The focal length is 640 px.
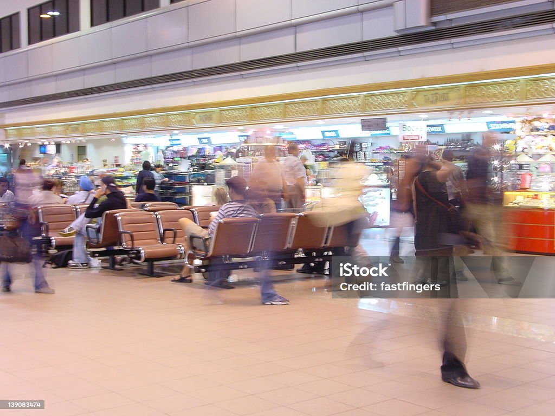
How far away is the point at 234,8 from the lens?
1525 cm

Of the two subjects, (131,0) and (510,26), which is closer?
(510,26)

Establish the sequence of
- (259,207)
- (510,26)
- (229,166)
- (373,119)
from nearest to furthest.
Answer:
(259,207) → (510,26) → (373,119) → (229,166)

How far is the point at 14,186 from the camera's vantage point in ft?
28.1

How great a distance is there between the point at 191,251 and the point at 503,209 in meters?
4.17

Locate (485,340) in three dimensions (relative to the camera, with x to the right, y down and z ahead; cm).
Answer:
(189, 121, 583)

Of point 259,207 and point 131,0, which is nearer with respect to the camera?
point 259,207

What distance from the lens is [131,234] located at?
9508mm

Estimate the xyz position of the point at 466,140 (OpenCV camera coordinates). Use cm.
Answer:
(375, -135, 1273)

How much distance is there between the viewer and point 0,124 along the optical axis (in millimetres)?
24969

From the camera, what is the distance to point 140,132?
18.5m

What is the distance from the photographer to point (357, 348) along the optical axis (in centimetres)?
557

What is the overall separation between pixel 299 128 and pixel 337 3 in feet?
11.3

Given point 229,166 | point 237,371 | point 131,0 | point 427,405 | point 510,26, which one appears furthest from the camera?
point 131,0

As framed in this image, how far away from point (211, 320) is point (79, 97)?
15.4 meters

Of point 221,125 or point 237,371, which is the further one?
point 221,125

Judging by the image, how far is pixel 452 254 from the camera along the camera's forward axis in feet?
15.8

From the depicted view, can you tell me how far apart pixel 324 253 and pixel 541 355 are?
203 inches

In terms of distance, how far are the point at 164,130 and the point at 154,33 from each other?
2.60 metres

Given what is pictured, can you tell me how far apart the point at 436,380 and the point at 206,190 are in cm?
1240

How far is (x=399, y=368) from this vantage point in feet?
16.4

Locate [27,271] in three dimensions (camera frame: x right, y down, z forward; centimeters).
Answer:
(-398, 102, 1026)

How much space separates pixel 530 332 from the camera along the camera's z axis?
6176 mm
